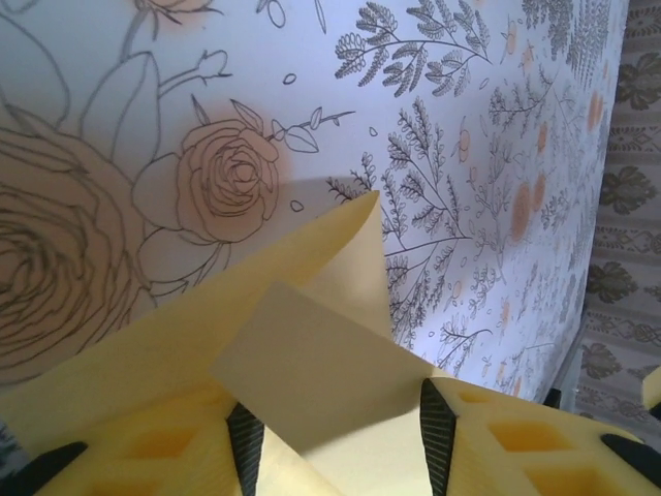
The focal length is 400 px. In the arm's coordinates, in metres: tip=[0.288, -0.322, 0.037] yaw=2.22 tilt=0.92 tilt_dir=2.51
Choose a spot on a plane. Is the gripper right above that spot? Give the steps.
Plane: at (311, 362)
Spot straight below the gripper: (341, 395)
Error right in the picture ≈ -0.014 m
Error up in the picture ≈ 0.016 m
Picture right, in the arm's axes = (cos(yaw), sin(yaw)) = (cos(2.22), sin(2.22)) = (-0.605, 0.797)
Picture up, in the arm's axes = (-sin(yaw), cos(yaw)) = (-0.797, -0.605)
Move = error right × picture right + error up × picture up = -0.014 × (-0.605, 0.797) + 0.016 × (-0.797, -0.605) = (-0.004, -0.021) m
Goal = tip + move = (0.288, -0.322) + (-0.004, -0.021) = (0.284, -0.343) m
Distance to move = √((-0.004)² + (-0.021)²) = 0.021 m
Lined up (within 0.02 m)? 0.021 ≥ 0.02, so no
